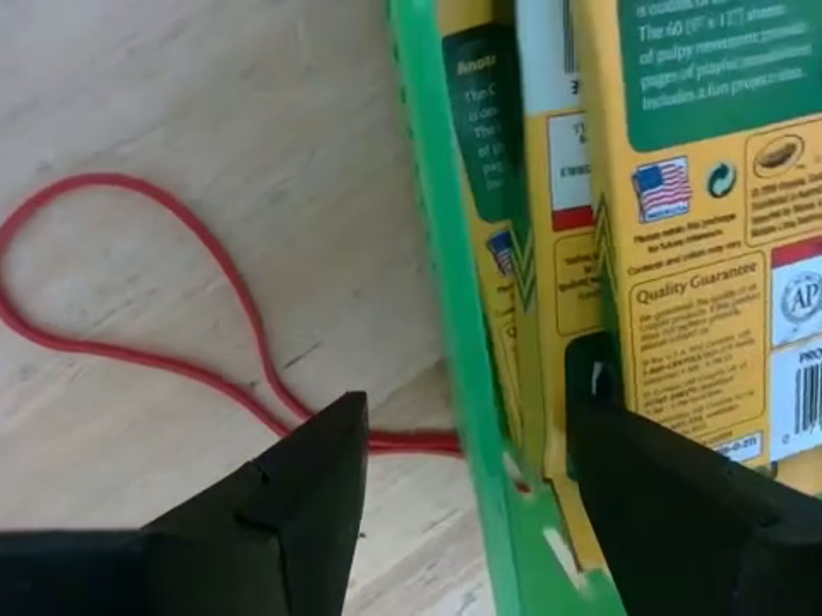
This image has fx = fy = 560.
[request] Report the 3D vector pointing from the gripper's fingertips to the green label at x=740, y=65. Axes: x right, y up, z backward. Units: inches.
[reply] [1.5, 2.2, 1.1]
